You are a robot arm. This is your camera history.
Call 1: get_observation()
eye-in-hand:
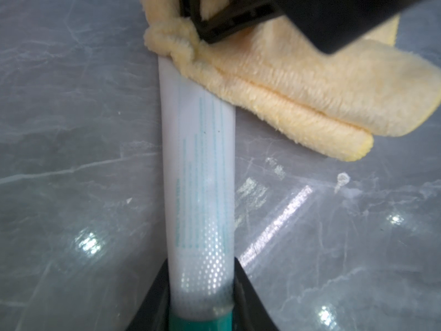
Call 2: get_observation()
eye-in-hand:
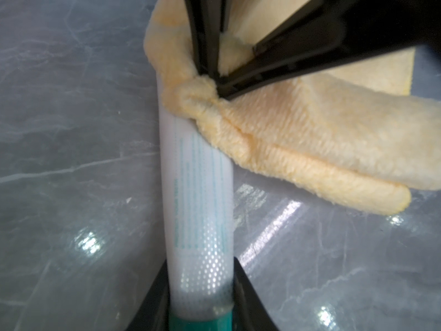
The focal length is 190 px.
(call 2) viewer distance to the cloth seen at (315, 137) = 80 millimeters
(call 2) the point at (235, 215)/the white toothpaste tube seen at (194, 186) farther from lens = the point at (235, 215)
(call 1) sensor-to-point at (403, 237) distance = 125 millimeters
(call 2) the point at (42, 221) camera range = 86 millimeters
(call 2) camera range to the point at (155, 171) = 100 millimeters
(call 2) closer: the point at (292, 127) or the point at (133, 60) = the point at (292, 127)
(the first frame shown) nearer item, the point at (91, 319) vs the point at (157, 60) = the point at (91, 319)
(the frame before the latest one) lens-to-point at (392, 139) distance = 133 millimeters
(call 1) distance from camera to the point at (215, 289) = 76 millimeters
